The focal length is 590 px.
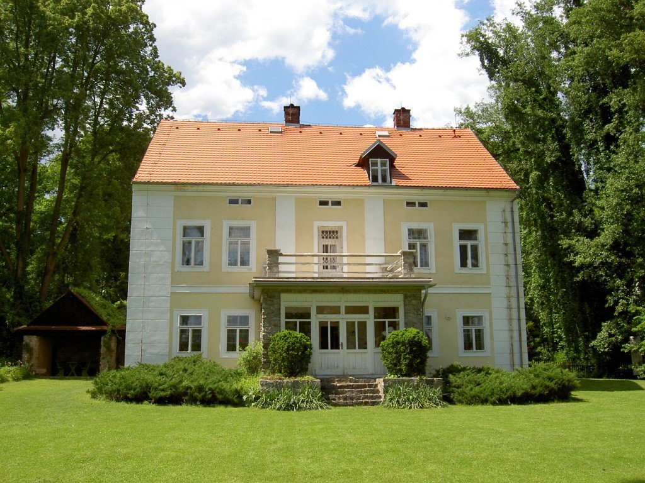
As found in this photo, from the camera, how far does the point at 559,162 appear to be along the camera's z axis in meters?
27.1

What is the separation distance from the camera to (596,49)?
24.2 m

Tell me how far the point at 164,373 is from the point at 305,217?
7889 millimetres

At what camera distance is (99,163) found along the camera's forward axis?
30672mm

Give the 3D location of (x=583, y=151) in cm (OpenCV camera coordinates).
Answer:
(1154, -399, 2598)

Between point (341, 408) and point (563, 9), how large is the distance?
22827mm

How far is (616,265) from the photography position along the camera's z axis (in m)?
24.6

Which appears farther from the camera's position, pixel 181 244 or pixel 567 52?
pixel 567 52

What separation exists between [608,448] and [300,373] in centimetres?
895

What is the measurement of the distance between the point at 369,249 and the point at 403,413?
25.3ft

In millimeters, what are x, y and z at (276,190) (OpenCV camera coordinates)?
(-1706, -1894, 21969)

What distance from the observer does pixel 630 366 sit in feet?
81.8

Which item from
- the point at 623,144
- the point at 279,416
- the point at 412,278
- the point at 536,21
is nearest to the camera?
the point at 279,416

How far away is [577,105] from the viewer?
84.7ft

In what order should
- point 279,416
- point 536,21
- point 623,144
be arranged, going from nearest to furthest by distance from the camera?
point 279,416
point 623,144
point 536,21

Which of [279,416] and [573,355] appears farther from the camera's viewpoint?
[573,355]

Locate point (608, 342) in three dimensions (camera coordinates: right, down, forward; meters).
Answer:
(11.87, 4.19, 24.39)

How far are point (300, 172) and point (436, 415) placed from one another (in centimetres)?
1138

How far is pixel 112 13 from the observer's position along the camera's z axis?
92.3 ft

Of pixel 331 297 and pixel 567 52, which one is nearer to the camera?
pixel 331 297

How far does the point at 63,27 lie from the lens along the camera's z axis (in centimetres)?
2712

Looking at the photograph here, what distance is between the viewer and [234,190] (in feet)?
71.7

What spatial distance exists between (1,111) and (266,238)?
1492cm
